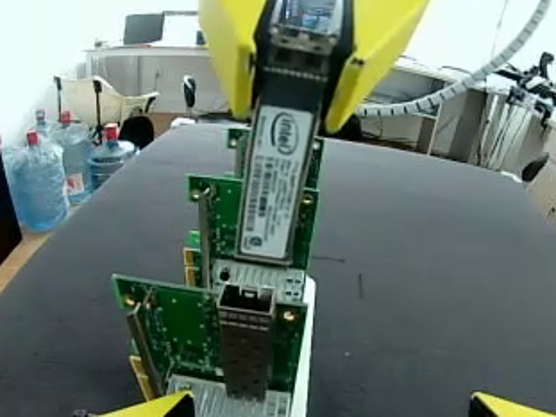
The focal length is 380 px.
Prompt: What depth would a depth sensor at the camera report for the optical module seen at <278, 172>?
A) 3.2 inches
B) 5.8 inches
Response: A

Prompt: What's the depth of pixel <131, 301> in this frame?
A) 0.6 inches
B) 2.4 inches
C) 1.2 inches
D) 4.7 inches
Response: D

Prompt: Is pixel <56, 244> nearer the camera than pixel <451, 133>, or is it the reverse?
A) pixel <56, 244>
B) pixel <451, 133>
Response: A

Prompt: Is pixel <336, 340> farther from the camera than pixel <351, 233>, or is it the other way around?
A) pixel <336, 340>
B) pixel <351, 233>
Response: B

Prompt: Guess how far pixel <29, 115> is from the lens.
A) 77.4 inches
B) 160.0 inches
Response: A

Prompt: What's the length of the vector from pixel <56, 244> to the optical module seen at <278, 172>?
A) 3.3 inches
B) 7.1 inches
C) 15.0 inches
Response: C

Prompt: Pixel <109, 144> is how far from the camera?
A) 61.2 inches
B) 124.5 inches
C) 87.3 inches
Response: A

